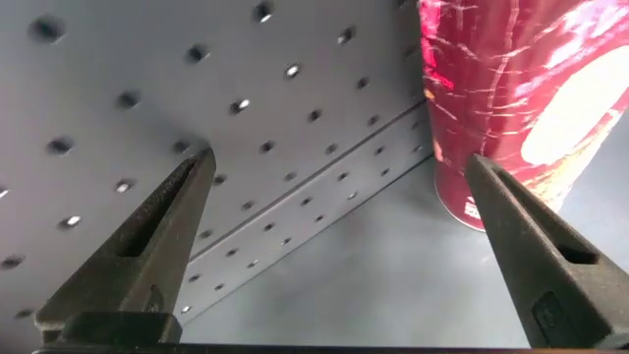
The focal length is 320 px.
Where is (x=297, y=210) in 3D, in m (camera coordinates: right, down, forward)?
(-0.009, 0.016, 0.182)

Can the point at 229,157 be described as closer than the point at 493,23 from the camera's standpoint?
No

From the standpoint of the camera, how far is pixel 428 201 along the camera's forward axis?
204mm

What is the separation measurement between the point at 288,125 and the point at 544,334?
0.108 metres

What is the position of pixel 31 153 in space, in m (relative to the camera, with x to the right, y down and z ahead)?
(-0.083, -0.008, 0.094)

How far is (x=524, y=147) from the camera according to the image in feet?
0.388

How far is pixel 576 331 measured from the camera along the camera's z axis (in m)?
0.070

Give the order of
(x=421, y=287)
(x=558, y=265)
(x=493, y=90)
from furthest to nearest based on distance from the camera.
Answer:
1. (x=421, y=287)
2. (x=493, y=90)
3. (x=558, y=265)

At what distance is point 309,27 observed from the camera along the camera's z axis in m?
0.109

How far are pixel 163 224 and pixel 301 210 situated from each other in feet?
0.336

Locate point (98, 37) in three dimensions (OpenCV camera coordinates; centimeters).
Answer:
(-5.6, -3.7, 8.2)

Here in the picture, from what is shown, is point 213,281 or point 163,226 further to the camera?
point 213,281

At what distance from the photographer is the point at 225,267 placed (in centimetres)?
18.4

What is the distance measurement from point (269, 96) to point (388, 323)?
140mm

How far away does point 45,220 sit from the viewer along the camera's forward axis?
0.110 meters

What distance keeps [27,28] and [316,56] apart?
0.269 feet

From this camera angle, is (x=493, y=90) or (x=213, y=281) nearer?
(x=493, y=90)

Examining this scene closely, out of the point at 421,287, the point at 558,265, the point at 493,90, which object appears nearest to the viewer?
the point at 558,265

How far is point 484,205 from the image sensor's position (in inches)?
4.39

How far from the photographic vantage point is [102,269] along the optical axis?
73 millimetres

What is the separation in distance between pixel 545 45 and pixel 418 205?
0.412ft

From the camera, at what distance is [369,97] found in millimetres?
146

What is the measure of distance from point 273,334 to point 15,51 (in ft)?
0.575
